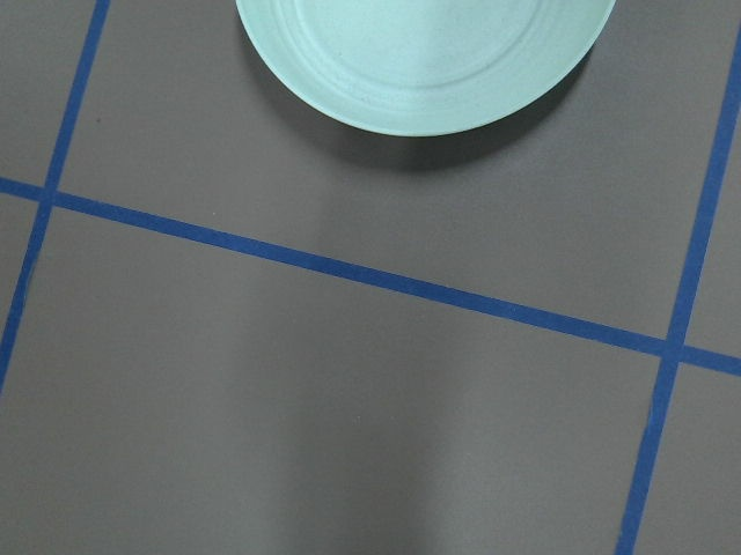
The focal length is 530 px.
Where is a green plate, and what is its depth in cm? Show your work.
Location: (428, 45)
Edge pixels: (269, 68), (573, 68)
Apparent size = 573 − 269 = 304 px
Real size ≈ 17.3 cm
Depth = focal length × real size / apparent size = 530 × 17.3 / 304 = 30.2 cm
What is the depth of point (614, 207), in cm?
31.8
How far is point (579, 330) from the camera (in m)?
0.317
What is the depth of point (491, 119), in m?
0.303
